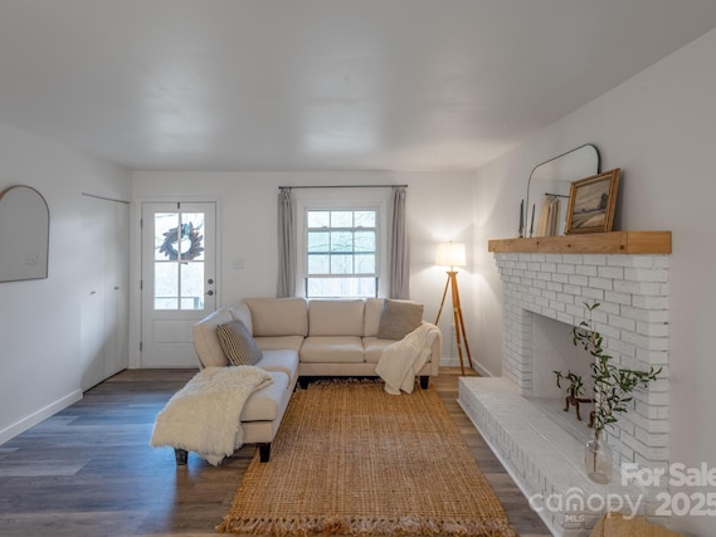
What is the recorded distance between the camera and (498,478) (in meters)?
2.40

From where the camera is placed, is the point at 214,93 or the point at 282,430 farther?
the point at 282,430

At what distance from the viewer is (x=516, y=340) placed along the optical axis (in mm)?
3267

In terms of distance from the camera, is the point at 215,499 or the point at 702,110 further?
the point at 215,499

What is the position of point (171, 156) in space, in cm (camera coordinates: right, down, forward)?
(-202, -121, 394)

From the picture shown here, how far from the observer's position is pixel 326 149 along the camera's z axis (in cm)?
364

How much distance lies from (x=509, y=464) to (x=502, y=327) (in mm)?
1425

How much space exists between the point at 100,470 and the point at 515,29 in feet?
11.7

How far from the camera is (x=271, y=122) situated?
2.89 metres

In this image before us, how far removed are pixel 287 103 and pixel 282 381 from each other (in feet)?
6.84

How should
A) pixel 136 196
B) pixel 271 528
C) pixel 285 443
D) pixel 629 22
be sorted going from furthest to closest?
pixel 136 196, pixel 285 443, pixel 271 528, pixel 629 22

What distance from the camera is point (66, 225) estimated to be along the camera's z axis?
11.6ft

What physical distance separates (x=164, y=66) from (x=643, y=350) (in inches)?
116

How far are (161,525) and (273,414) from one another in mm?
835

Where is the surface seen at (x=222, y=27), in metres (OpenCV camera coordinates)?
(-0.61, -1.08, 1.64)

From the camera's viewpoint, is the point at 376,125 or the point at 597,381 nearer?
the point at 597,381

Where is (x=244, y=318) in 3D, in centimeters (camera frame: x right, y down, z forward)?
(-124, 55, 401)

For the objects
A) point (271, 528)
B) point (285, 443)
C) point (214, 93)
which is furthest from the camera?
point (285, 443)

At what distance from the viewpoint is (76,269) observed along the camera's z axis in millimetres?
3685

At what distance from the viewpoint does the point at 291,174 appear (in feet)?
15.5

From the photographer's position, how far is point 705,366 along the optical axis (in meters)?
1.75

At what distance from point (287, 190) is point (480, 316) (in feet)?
9.36

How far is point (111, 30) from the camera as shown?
1653mm
